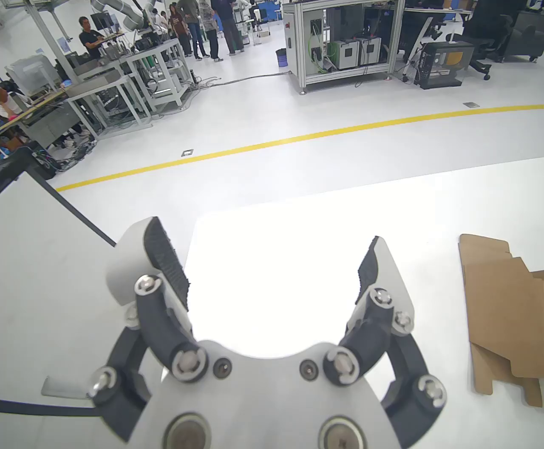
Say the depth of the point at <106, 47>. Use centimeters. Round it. roughly 271 cm
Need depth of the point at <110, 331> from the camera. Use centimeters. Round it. roughly 42 cm
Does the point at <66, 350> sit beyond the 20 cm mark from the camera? yes
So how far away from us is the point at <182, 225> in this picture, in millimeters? roughly 1505 mm
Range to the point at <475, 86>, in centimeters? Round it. roughly 203 cm
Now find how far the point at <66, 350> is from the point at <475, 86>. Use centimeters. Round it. roughly 369 cm
